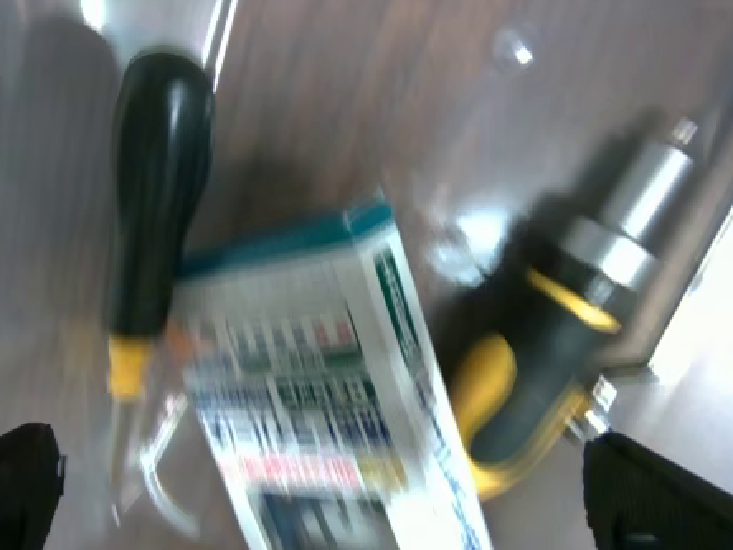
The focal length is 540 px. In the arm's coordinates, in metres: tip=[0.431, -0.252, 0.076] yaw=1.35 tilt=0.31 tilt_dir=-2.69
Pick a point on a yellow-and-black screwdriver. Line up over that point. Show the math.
Yellow-and-black screwdriver: pixel (520, 380)
Where the gripper would land: (347, 383)
Gap right in the image ≈ 0.043 m
Gap up in the image ≈ -0.006 m
Image right, in the arm's axes = (cos(yaw), sin(yaw)) = (cos(1.35), sin(1.35)) = (0.219, 0.976)
Image up, in the arm's axes = (-sin(yaw), cos(yaw)) = (-0.976, 0.219)
Move = gap right × image right + gap up × image up = 0.043 × (0.219, 0.976) + (-0.006) × (-0.976, 0.219) = (0.015, 0.041) m
New position = tip + move = (0.431, -0.252) + (0.015, 0.041) = (0.446, -0.211) m
Length of the move = √(0.015² + 0.041²) = 0.044 m
Lined up before the move (within 0.02 m)? 0.044 ≥ 0.02, so no
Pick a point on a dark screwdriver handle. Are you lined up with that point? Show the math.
Dark screwdriver handle: pixel (164, 111)
Where the gripper would land: (347, 383)
Gap right in the image ≈ -0.044 m
Gap up in the image ≈ 0.062 m
Image right, in the arm's axes = (cos(yaw), sin(yaw)) = (cos(1.35), sin(1.35)) = (0.219, 0.976)
Image up, in the arm's axes = (-sin(yaw), cos(yaw)) = (-0.976, 0.219)
Move = gap right × image right + gap up × image up = -0.044 × (0.219, 0.976) + 0.062 × (-0.976, 0.219) = (-0.070, -0.029) m
New position = tip + move = (0.431, -0.252) + (-0.070, -0.029) = (0.361, -0.281) m
Length of the move = √((-0.070)² + (-0.029)²) = 0.076 m
Lined up (within 0.02 m)? 0.076 ≥ 0.02, so no
